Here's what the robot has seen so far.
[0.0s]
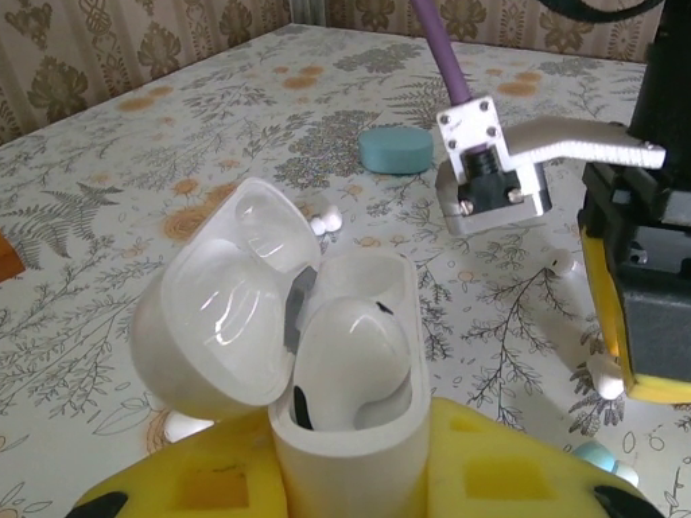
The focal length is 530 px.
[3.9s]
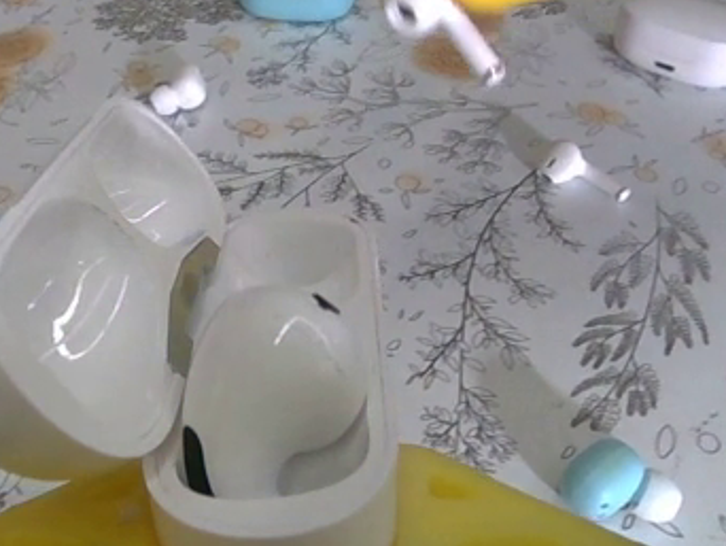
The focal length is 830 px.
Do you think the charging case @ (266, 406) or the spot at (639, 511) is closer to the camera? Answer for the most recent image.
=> The charging case @ (266, 406)
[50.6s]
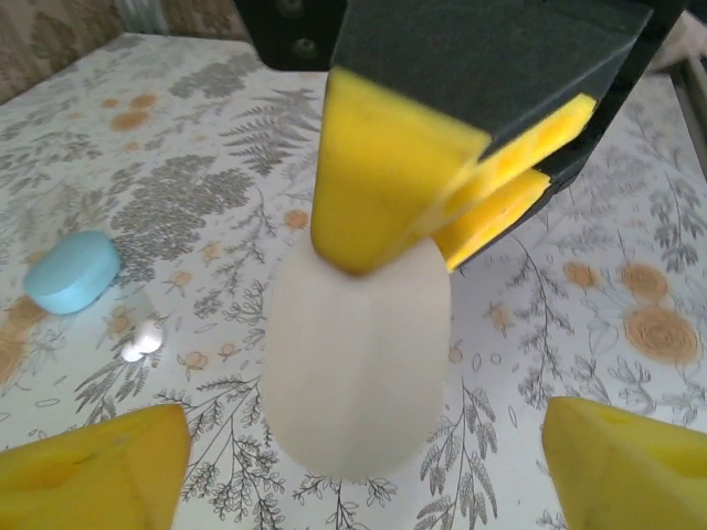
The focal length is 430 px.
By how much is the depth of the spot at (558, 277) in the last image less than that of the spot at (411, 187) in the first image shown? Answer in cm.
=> 11.9cm
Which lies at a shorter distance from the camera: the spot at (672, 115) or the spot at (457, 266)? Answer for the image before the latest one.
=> The spot at (457, 266)
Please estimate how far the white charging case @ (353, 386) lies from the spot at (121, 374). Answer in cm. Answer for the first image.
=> 23.7cm
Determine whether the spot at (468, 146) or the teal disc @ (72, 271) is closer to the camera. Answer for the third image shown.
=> The spot at (468, 146)
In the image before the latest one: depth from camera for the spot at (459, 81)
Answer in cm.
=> 35.9cm
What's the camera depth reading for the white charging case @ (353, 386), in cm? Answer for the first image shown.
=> 6.8cm
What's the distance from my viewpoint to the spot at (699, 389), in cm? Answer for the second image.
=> 24.6cm
